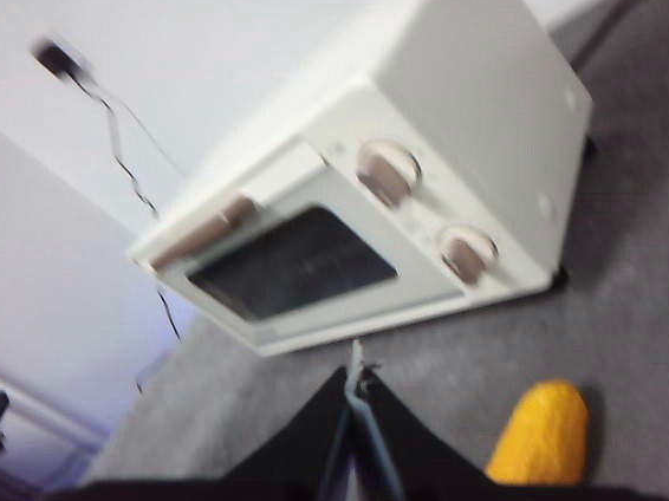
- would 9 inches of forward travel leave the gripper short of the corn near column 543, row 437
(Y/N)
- N.
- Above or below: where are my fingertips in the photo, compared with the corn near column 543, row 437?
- Above.
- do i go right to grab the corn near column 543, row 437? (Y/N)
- Y.
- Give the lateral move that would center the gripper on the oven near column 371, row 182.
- 0.4 inches right.
